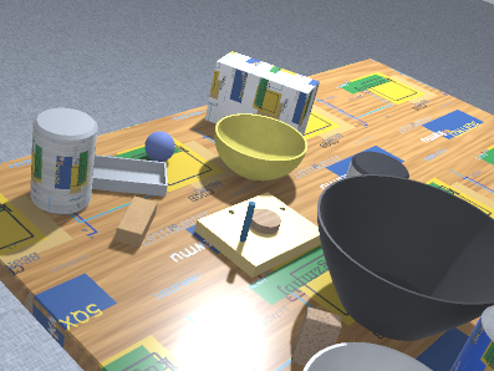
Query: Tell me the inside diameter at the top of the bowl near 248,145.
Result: 5 inches
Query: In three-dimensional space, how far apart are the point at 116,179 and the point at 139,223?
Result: 4 inches
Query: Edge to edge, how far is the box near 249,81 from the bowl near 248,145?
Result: 1 inch
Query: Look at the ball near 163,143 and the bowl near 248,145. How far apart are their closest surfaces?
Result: 2 inches
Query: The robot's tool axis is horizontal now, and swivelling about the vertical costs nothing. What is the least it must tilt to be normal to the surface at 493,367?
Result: 0 deg
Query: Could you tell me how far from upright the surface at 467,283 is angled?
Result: 30 deg
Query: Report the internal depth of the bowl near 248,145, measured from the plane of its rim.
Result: 2 inches
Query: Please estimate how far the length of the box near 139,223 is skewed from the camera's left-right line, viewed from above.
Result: 82 deg
